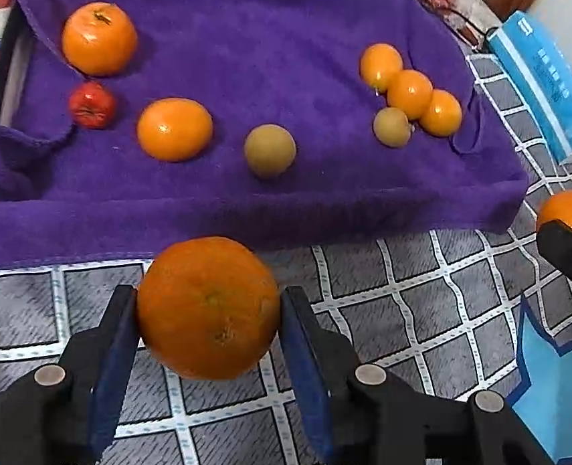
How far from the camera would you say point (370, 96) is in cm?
26.9

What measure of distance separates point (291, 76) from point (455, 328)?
0.619 feet

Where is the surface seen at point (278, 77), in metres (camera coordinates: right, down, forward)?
(-0.003, -0.099, 0.254)

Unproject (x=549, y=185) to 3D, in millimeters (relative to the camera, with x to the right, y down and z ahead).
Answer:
(239, -34, 312)

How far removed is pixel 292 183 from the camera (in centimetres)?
22.0

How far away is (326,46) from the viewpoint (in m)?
0.284

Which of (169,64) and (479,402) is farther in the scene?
(169,64)

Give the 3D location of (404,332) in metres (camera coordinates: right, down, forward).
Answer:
(0.065, 0.054, 0.212)

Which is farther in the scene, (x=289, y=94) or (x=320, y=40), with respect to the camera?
(x=320, y=40)

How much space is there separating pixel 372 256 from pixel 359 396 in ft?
0.490

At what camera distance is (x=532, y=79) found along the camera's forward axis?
1.141ft

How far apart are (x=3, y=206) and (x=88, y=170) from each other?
57 millimetres

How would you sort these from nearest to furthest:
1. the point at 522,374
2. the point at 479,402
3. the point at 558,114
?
the point at 479,402 → the point at 522,374 → the point at 558,114

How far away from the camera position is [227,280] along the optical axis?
4.20 inches

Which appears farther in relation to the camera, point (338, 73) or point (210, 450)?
point (338, 73)

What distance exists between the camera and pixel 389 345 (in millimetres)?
205

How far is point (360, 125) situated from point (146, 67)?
140 millimetres

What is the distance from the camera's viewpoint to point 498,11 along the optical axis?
563mm

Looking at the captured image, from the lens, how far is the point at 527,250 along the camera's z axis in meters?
0.271

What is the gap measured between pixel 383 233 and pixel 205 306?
141 mm

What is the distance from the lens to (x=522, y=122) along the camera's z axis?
0.341m

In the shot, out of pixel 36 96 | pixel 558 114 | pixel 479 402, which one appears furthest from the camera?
pixel 558 114

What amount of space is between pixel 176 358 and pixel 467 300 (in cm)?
19.3
